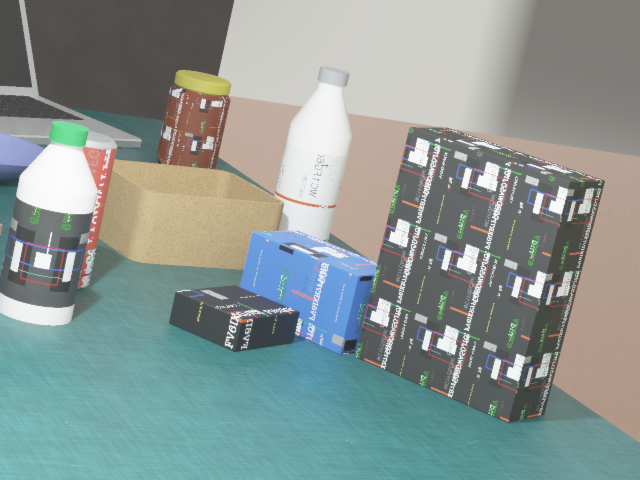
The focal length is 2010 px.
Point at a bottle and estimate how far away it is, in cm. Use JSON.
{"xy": [315, 158], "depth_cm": 198.0}
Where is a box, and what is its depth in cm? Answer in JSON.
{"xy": [478, 271], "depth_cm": 165.6}
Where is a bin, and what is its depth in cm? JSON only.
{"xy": [184, 218], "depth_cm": 189.9}
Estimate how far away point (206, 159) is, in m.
2.35
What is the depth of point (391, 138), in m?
7.00
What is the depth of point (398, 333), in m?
1.71
